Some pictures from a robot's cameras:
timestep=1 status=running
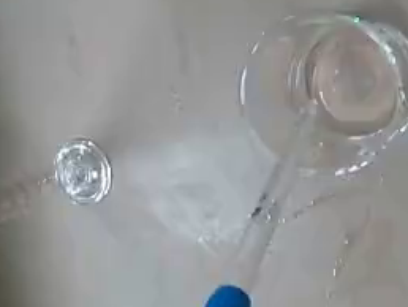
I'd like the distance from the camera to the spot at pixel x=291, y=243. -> 48.7 cm
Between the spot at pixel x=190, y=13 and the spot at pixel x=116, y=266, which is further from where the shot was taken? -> The spot at pixel x=116, y=266
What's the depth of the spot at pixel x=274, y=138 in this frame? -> 47.8 cm
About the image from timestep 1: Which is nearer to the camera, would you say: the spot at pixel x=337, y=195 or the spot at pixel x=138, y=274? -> The spot at pixel x=337, y=195
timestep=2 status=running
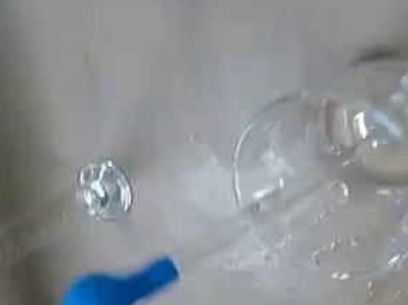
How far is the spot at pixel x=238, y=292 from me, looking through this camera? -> 45.3 cm
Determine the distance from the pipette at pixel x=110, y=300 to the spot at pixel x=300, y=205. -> 17.0 cm
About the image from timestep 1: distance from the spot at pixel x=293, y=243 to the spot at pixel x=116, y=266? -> 17.4 cm
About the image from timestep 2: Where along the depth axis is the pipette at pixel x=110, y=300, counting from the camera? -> 27.7 cm
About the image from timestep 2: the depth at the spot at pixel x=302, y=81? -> 36.8 cm
